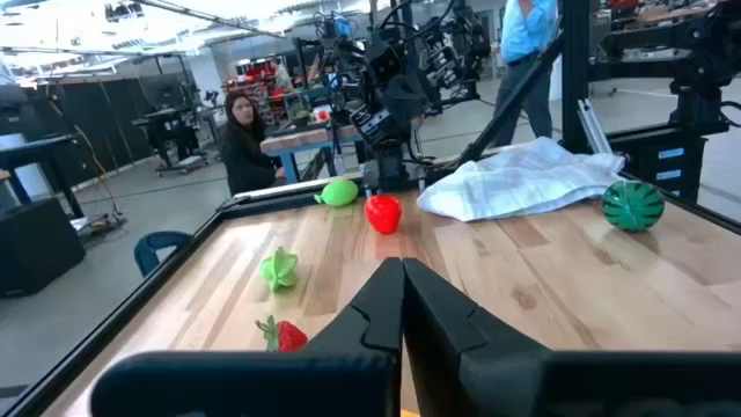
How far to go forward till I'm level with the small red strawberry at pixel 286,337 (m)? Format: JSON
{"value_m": 0.196}

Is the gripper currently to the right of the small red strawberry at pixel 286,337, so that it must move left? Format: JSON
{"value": true}

